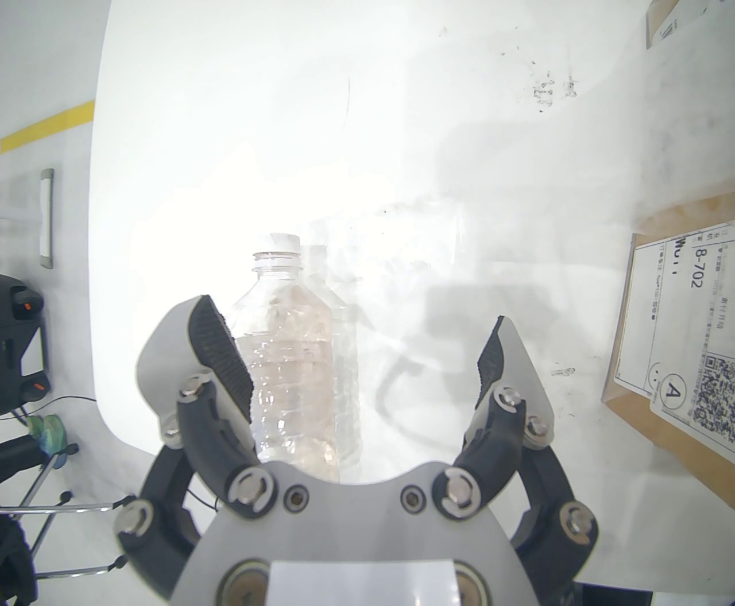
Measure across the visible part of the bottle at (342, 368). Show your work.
Real size ~ 16.1 cm
Opposite edges: (320, 245), (359, 456)
Size in the image = sqrt((359 - 320)**2 + (456 - 245)**2) = 215 px
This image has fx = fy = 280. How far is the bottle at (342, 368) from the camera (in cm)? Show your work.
Distance = focal length * real size / size in the image = 280 * 16.1 / 215 = 21.0 cm
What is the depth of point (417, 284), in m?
0.182
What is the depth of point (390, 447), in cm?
19.9
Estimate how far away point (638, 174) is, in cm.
14.1
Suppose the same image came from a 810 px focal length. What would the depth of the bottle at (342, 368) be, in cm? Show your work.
Distance = focal length * real size / size in the image = 810 * 16.1 / 215 = 60.7 cm
